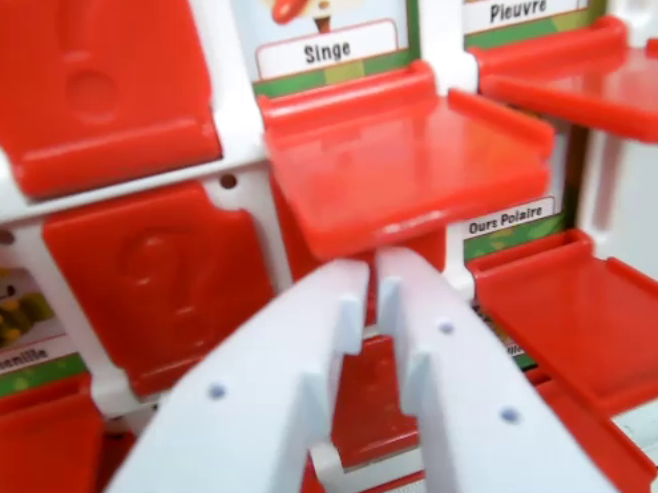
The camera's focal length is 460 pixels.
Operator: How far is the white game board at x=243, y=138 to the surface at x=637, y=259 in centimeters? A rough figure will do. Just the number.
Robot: 8
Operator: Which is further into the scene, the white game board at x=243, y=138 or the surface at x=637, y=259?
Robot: surface at x=637, y=259
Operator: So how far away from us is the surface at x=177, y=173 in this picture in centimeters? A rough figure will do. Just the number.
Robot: 6
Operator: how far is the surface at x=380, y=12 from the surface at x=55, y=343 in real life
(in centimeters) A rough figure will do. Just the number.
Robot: 8
